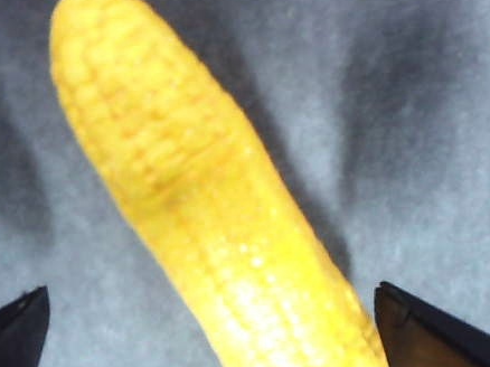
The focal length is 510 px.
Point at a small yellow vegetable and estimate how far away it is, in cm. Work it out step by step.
Position in the image: (180, 159)
Opposite edges: (151, 250), (276, 172)
Apparent span = √((276 − 151)² + (250 − 172)²) = 147 px
True span ≈ 3.7 cm
Depth = focal length × true span / apparent span = 510 × 3.7 / 147 = 12.8 cm
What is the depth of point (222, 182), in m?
0.119
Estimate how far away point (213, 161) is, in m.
0.118
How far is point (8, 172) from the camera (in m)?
0.145
